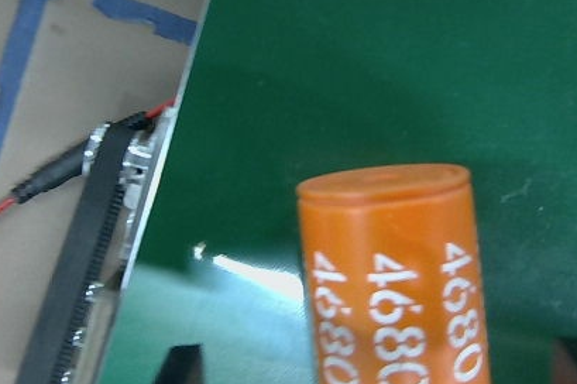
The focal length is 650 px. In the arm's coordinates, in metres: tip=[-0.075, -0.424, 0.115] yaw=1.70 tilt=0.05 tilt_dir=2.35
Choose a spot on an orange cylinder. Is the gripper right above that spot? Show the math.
Orange cylinder: pixel (398, 325)
Spot straight below the gripper: (373, 363)
Error right in the picture ~ 0.005 m
Error up in the picture ~ 0.013 m
Picture right, in the arm's axes = (cos(yaw), sin(yaw)) = (cos(1.70), sin(1.70)) = (-0.129, 0.992)
Picture up, in the arm's axes = (-sin(yaw), cos(yaw)) = (-0.992, -0.129)
Move = error right * picture right + error up * picture up = 0.005 * (-0.129, 0.992) + 0.013 * (-0.992, -0.129) = (-0.014, 0.003) m
Goal = tip + move = (-0.075, -0.424) + (-0.014, 0.003) = (-0.089, -0.421) m
Distance to move = sqrt((-0.014)**2 + 0.003**2) = 0.014 m
Lined up (within 0.02 m)? 0.014 < 0.02, so yes
